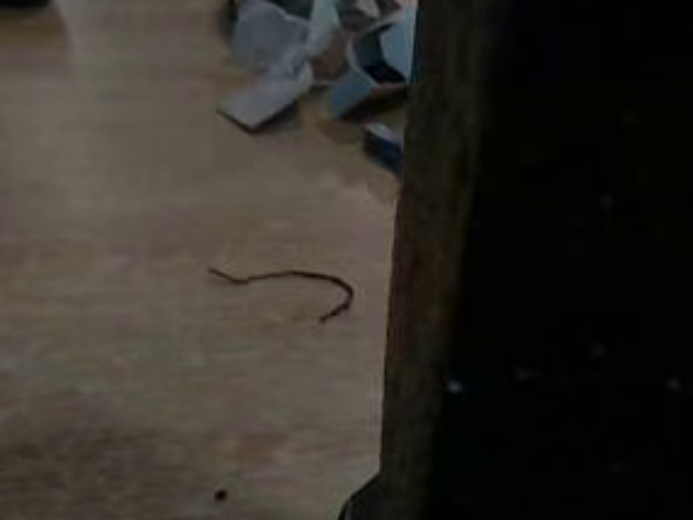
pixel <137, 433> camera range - 26.5 cm
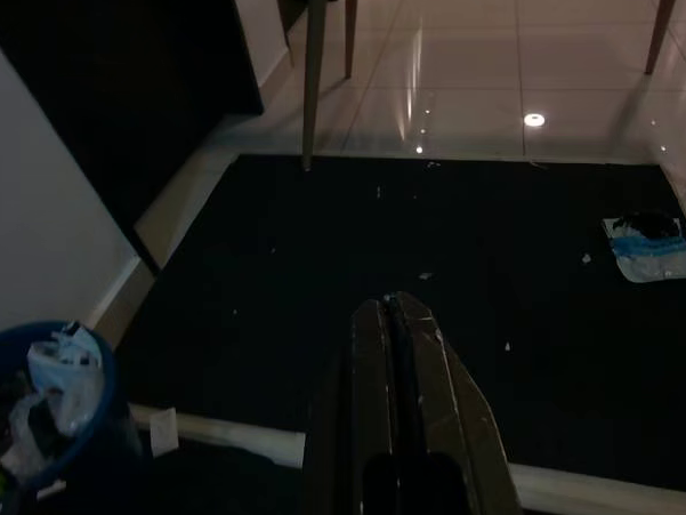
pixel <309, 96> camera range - 128.1 cm
